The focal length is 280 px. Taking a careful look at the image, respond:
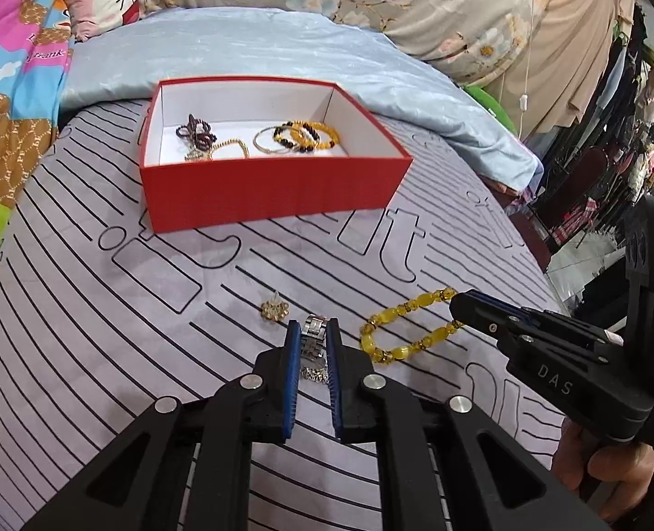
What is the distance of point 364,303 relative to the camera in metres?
0.22

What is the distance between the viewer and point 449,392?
194 mm

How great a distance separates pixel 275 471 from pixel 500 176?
0.70m

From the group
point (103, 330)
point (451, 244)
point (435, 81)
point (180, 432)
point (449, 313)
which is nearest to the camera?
point (180, 432)

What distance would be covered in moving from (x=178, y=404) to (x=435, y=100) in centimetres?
74.0

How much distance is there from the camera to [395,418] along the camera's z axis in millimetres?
65

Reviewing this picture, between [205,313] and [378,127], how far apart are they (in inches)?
9.76

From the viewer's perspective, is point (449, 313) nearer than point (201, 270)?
No

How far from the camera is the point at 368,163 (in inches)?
8.68

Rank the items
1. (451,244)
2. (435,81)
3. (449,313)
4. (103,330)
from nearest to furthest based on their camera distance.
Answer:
(103,330) < (449,313) < (451,244) < (435,81)

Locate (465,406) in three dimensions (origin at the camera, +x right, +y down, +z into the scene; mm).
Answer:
(40, 41, 67)

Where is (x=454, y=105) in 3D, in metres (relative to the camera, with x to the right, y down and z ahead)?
(0.358, -0.433, 0.624)

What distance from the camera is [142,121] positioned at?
267 millimetres

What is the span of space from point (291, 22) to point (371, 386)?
1114 millimetres

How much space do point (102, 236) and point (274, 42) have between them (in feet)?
2.00

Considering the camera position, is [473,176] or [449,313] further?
[473,176]

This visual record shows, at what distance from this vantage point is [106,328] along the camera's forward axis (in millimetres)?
142

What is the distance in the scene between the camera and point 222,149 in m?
0.27

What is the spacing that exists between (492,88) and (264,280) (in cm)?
144.5

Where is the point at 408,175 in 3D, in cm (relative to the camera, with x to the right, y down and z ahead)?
(10.9, -11.8, 34.7)

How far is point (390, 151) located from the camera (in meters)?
0.27

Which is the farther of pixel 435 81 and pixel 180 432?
pixel 435 81

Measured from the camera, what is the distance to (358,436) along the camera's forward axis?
0.07m
